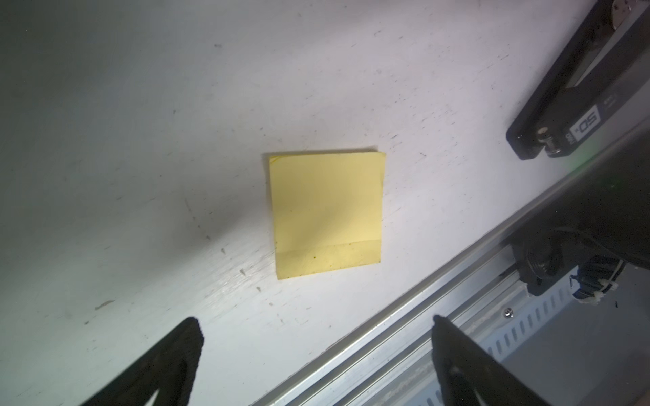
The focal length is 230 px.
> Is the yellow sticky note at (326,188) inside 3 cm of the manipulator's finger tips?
No.
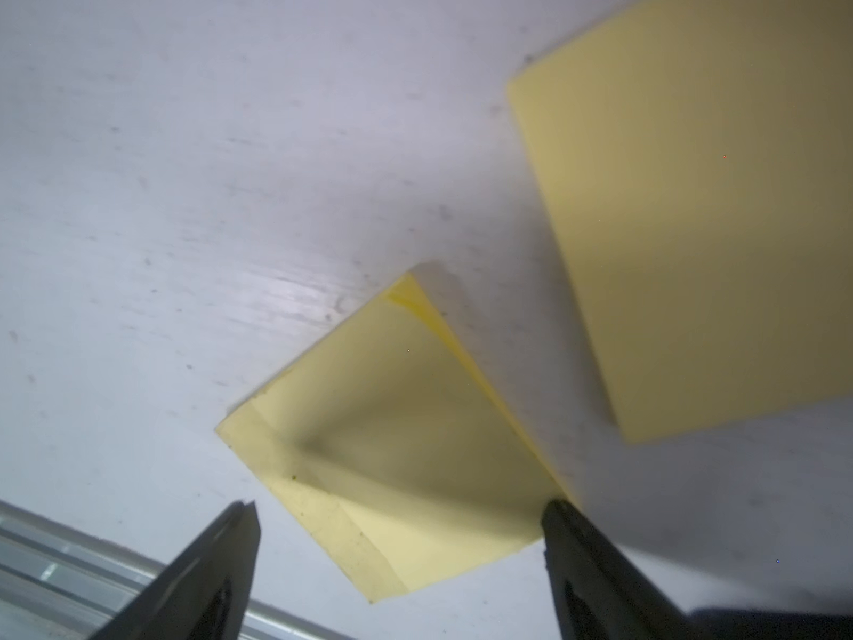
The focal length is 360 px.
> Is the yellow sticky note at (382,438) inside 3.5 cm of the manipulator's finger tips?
Yes.
